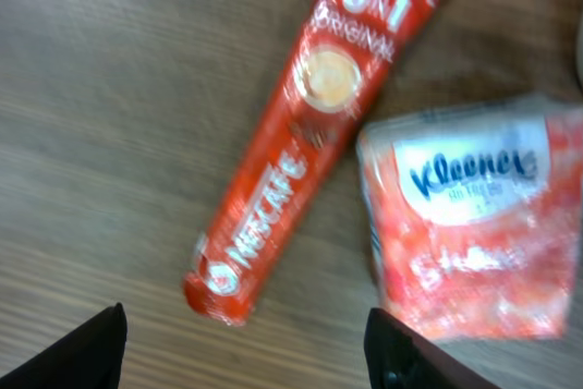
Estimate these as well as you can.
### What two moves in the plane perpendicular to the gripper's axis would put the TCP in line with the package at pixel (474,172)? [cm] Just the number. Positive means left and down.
(-6.1, -3.8)

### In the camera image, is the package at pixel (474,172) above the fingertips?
yes

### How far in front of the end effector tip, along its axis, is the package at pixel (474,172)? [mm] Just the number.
16

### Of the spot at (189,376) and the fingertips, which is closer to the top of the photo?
the fingertips

